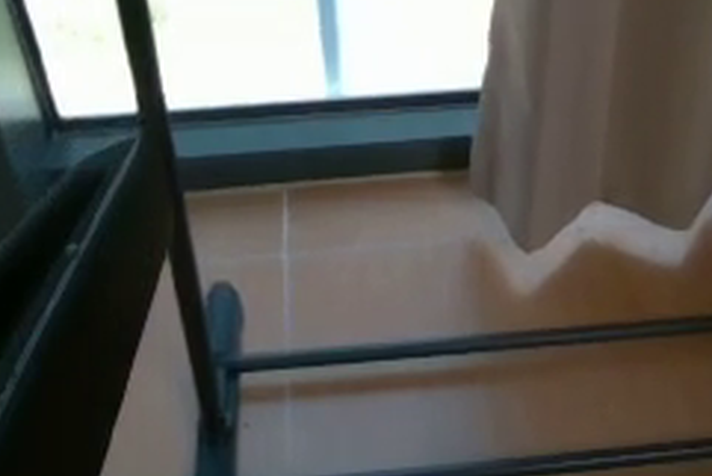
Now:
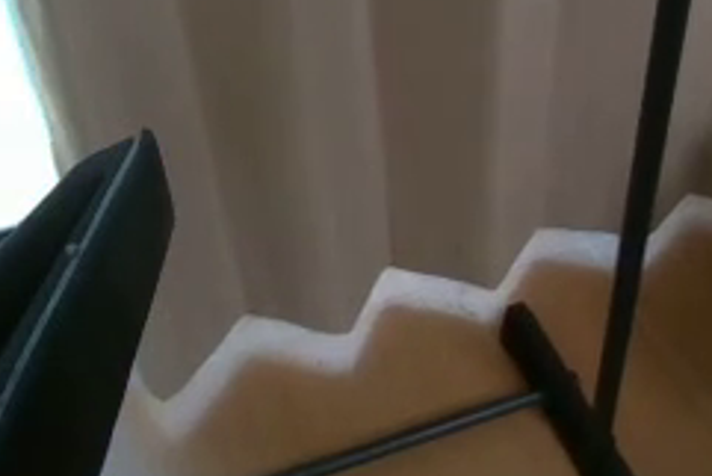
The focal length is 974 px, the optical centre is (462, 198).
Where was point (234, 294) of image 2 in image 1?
[595, 180]
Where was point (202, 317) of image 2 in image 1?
[573, 190]
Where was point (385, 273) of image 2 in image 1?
out of view
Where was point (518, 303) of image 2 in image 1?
out of view
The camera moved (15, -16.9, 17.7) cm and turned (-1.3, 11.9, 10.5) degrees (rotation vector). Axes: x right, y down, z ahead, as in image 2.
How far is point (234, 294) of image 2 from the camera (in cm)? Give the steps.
Match in image 1: (595, 180)
Lens distortion: small
Without the rotation = (595, 180) rotated by (1.3, -11.9, -10.5) degrees = (385, 153)
Parallax in x = 385 - 234 = 151 px
Pixels from centre = 385 - 462 = -77 px
Depth = (focal length * move right - pixels from centre * move ahead) / parallax = (974 * 15 - (-77) * 17.7) / 151 = (14610 - (-1362.9)) / 151 = 15972.9 / 151 = 105.8 cm
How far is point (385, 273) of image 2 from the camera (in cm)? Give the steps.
Match in image 1: out of view, so can't triangulate
Depth by eye ≈ 116.6 cm
